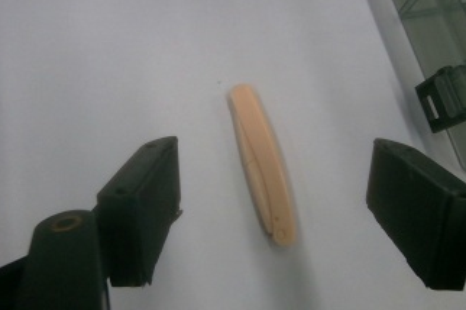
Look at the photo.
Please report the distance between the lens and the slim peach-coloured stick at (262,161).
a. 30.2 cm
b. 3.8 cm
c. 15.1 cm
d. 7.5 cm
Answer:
c
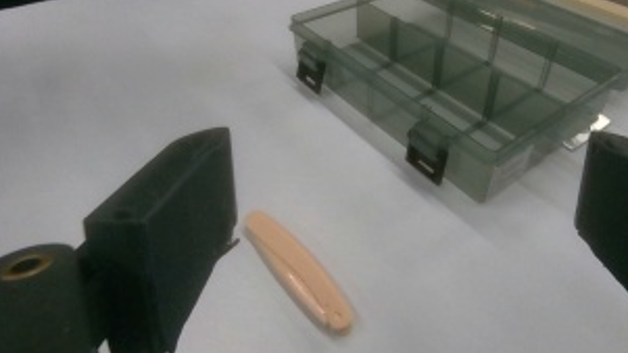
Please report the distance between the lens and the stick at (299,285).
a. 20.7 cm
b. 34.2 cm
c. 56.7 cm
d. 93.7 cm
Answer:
a
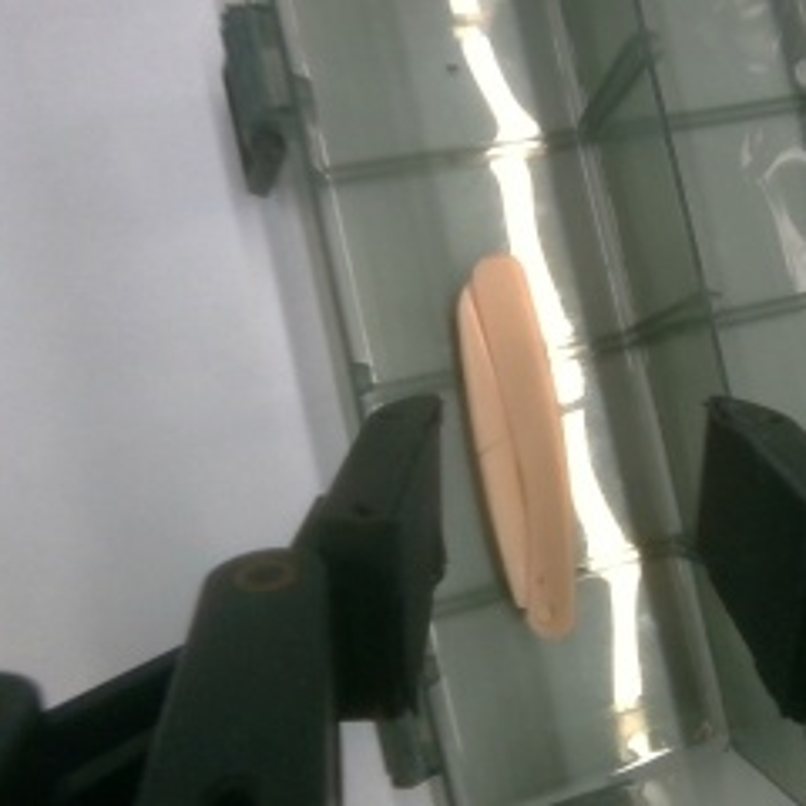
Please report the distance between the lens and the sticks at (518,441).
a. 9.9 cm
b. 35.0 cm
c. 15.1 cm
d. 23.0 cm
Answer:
c
